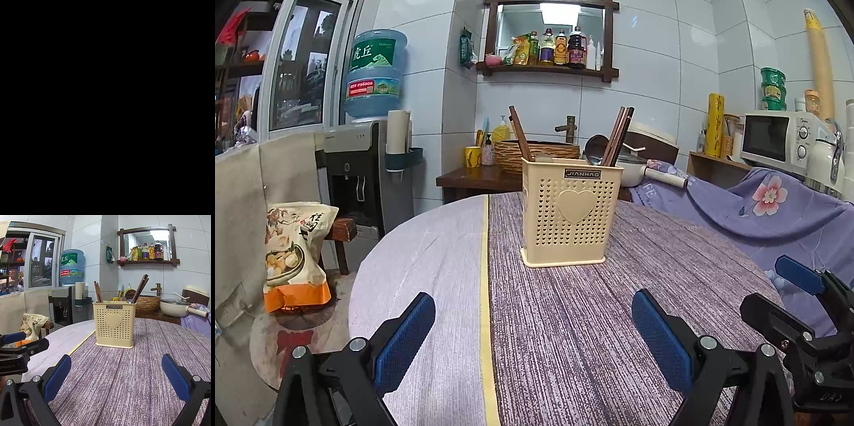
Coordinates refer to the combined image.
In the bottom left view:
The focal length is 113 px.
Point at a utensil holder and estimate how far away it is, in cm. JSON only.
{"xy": [114, 324], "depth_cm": 36.7}
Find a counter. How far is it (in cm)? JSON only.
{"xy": [134, 377], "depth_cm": 24.2}
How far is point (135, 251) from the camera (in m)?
1.137
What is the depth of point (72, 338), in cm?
45.5
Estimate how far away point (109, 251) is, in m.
1.092
